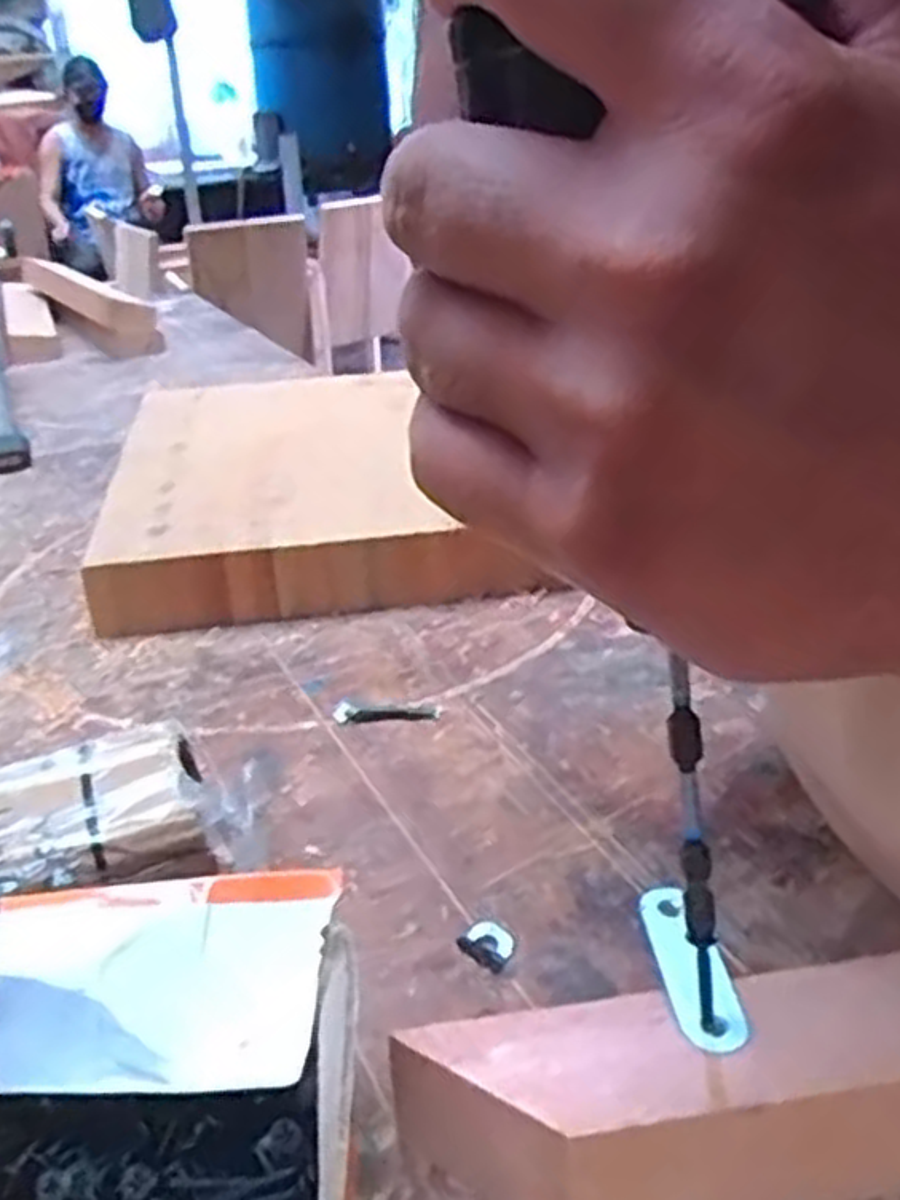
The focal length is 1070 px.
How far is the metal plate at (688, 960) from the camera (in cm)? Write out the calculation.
Opposite edges: (659, 887), (724, 1054)
Physical size ≈ 4.6 cm
Size in the image = √((724 − 659)² + (1054 − 887)²) = 179 px
Distance = focal length × physical size ÷ size in the image = 1070 × 4.6 ÷ 179 = 27.5 cm
